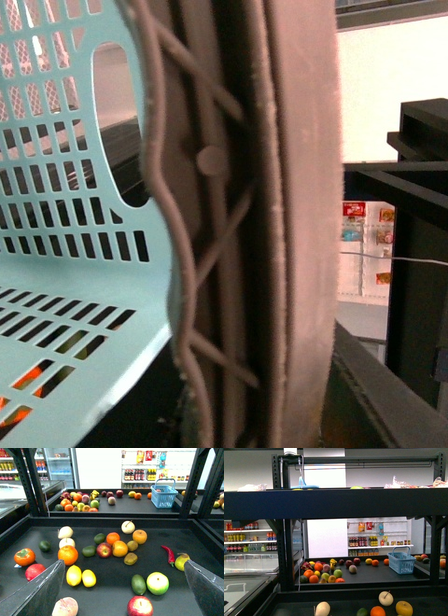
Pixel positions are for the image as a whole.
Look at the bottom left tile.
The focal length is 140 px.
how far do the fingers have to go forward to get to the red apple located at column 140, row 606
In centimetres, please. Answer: Approximately 20.3 cm.
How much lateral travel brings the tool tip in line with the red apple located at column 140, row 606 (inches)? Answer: Right: 3.4 in.
